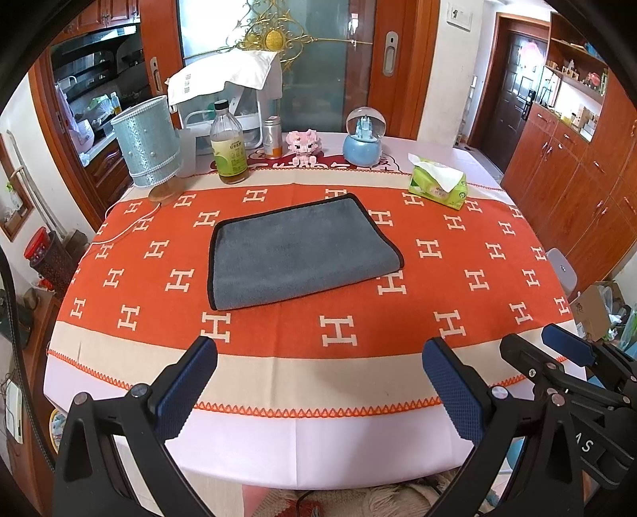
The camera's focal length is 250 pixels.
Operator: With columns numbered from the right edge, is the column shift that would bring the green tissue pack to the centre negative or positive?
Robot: positive
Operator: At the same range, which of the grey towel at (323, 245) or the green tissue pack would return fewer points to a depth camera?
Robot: the green tissue pack
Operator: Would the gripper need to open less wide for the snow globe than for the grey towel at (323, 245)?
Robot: yes
